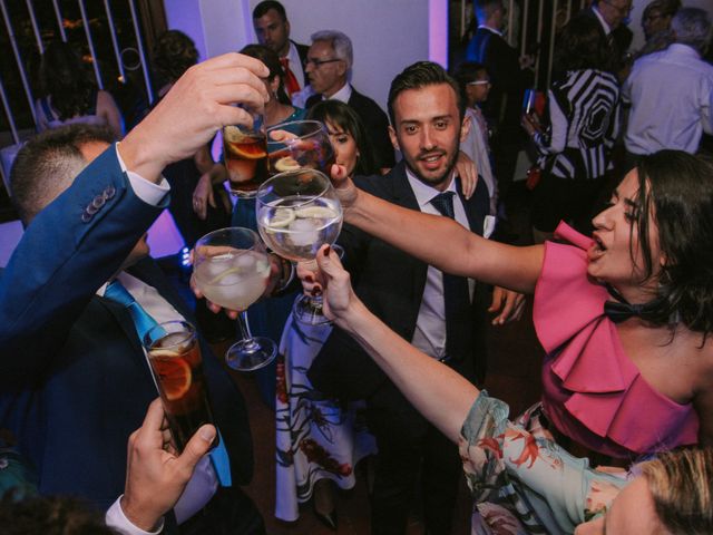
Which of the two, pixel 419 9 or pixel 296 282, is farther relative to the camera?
pixel 419 9

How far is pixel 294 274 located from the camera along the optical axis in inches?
77.5

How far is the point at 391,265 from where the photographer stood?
1.99 meters

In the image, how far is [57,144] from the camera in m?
1.22

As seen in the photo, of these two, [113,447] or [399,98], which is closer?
[113,447]

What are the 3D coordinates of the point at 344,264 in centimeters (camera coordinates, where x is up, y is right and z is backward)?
(1, -4, -196)

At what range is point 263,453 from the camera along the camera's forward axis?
2895 millimetres

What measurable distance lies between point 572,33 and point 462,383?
3137 millimetres

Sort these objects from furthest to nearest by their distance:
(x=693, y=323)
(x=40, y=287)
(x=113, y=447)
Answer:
1. (x=693, y=323)
2. (x=113, y=447)
3. (x=40, y=287)

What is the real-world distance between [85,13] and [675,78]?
438cm

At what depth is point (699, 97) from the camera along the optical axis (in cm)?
382

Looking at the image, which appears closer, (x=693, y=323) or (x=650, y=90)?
(x=693, y=323)

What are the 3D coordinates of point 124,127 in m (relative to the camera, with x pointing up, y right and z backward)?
(1.06, -1.77, -4.23)

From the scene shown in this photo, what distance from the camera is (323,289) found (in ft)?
4.47

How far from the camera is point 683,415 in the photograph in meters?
1.49

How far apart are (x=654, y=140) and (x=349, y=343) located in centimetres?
322

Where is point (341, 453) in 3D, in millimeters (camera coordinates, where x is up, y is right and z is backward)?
(-786, -64, -2357)

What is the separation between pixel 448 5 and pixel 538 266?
12.3 ft

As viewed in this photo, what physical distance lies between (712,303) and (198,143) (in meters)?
1.31

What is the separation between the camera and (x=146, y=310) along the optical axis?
4.78 ft

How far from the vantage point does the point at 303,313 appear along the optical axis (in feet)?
6.50

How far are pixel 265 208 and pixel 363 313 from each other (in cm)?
34

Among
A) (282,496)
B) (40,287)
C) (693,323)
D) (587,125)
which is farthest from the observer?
(587,125)
